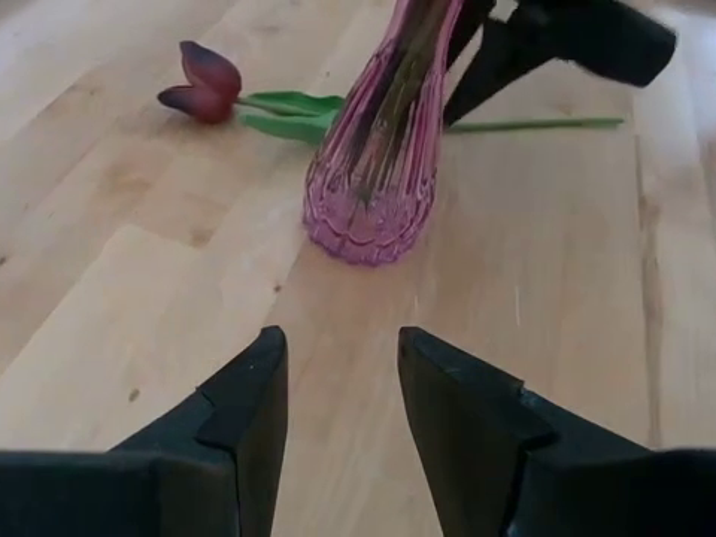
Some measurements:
1. What move in the plane perpendicular to the gripper's axis makes the tool tip face the red tulip near 206,97 head-on?
left: 0.068 metres, up: 0.056 metres
2. State the gripper-frame displacement from the fingertips to the pink vase near 372,172.
right: 0.024 metres, up: 0.023 metres, forward: 0.131 metres
3. How far ahead along the tool axis is the red tulip near 206,97 from the TCP?
0.224 metres
